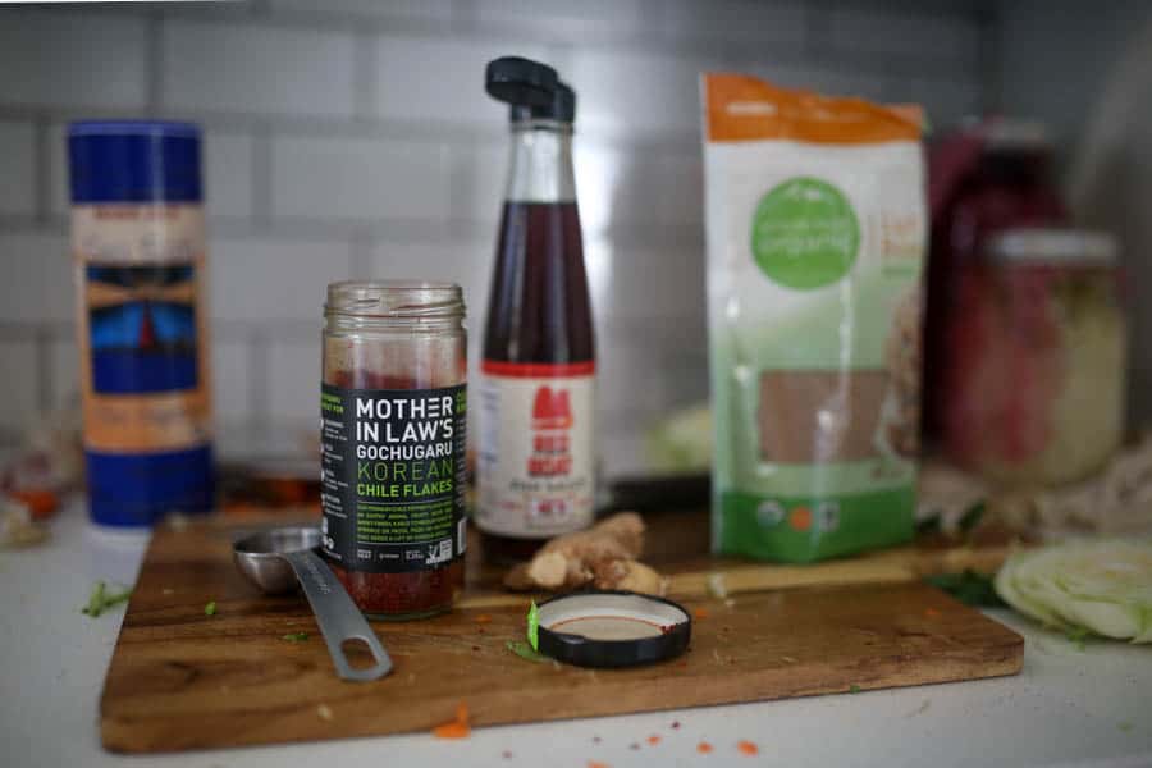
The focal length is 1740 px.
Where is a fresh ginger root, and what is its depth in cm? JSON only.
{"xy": [593, 560], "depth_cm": 71.4}
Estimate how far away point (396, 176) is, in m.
1.026
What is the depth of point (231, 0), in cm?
95.7
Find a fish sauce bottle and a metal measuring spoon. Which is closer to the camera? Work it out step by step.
Fish sauce bottle: pixel (535, 334), depth: about 75.3 cm
Metal measuring spoon: pixel (319, 588), depth: about 65.8 cm
Comparison: 65.8 < 75.3
Closer to the camera: metal measuring spoon
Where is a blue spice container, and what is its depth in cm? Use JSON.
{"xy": [141, 316], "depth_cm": 80.6}
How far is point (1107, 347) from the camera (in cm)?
90.5
